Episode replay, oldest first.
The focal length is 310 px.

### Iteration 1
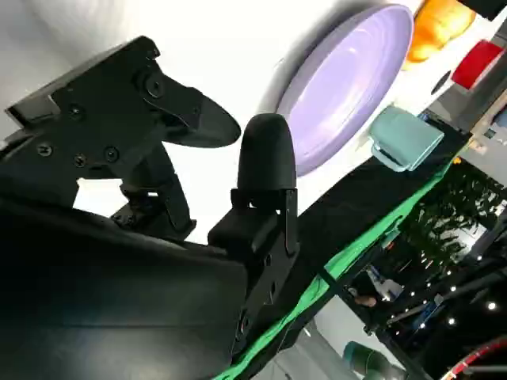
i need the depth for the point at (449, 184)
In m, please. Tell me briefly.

Estimated at 3.78 metres.

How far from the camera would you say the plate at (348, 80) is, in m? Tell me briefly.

Around 0.34 metres.

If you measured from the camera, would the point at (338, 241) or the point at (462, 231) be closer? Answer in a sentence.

The point at (338, 241) is closer.


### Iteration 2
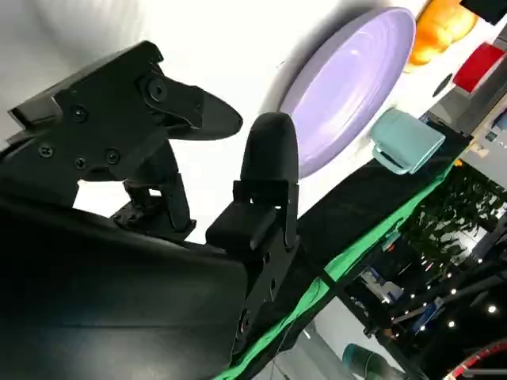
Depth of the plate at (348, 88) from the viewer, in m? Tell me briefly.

Roughly 0.35 metres from the viewpoint.

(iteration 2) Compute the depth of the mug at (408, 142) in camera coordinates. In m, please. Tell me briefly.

About 0.49 metres from the camera.

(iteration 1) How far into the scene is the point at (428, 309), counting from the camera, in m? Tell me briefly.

Looks like 4.54 metres.


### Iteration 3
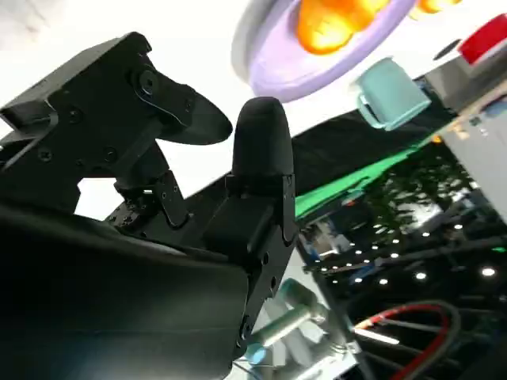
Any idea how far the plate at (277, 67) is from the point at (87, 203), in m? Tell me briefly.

Roughly 0.29 metres in a straight line.

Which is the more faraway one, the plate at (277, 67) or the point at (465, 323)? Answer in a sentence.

I'd go with the point at (465, 323).

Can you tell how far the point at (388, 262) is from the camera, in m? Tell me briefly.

Approximately 4.48 metres.

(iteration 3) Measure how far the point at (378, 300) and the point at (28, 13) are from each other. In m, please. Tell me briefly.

Around 5.06 metres, point to point.

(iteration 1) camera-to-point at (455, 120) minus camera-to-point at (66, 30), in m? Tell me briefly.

1.75 metres farther.

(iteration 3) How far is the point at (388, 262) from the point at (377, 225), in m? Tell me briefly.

Approximately 0.81 metres.

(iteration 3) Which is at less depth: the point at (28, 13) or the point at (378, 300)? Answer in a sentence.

The closer one is the point at (28, 13).

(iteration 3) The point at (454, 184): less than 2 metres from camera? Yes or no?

No.

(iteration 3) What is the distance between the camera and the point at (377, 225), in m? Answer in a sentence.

The point at (377, 225) sits about 4.04 metres away.

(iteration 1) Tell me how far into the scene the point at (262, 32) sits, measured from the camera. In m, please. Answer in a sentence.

That's 0.20 metres.

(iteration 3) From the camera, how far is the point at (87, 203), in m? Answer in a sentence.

The camera is 0.40 metres from the point at (87, 203).

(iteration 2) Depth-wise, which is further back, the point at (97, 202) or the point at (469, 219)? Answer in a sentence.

I think the point at (469, 219).

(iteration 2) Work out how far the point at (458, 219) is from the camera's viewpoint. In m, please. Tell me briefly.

3.80 metres.

